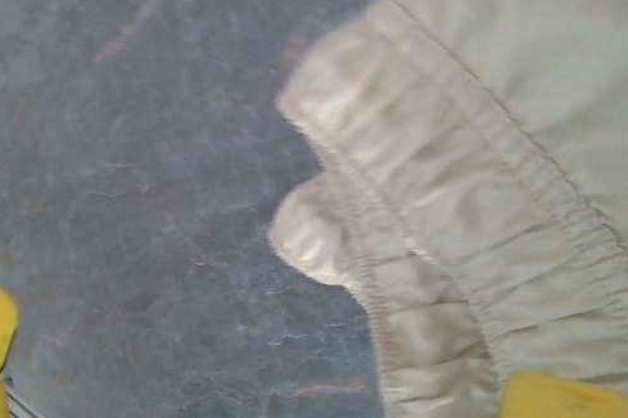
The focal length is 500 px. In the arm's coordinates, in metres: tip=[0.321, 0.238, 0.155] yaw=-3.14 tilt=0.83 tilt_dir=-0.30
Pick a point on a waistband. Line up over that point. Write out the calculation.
Waistband: at (501, 163)
Spot straight below the gripper: (450, 282)
Gap right in the image ≈ 0.012 m
Gap up in the image ≈ 0.037 m
Image right, in the arm's axes = (cos(yaw), sin(yaw)) = (cos(-3.14), sin(-3.14)) = (-1.000, -0.002)
Image up, in the arm's axes = (-sin(yaw), cos(yaw)) = (0.002, -1.000)
Move = gap right × image right + gap up × image up = 0.012 × (-1.000, -0.002) + 0.037 × (0.002, -1.000) = (-0.012, -0.037) m
Goal = tip + move = (0.321, 0.238) + (-0.012, -0.037) = (0.309, 0.201) m
Length of the move = √((-0.012)² + (-0.037)²) = 0.039 m
Lined up already (within 0.02 m)? 0.039 ≥ 0.02, so no
